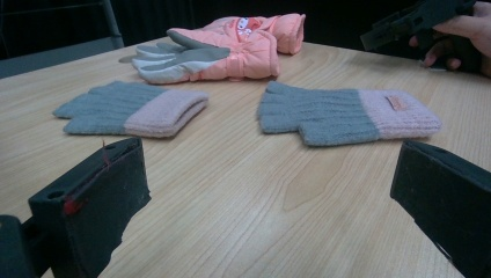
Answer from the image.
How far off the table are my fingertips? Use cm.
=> I'd estimate 6.0 cm.
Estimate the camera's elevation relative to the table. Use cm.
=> It's 13.2 cm up.
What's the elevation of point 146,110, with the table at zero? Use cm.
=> It's 1.7 cm up.
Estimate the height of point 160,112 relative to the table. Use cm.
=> It's 1.8 cm up.
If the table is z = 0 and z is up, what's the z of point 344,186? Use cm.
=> Its height is 0.0 cm.
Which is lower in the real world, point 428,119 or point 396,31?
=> It's point 428,119.
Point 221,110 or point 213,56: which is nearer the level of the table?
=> It's point 221,110.
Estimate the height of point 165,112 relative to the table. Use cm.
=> It's 1.9 cm up.
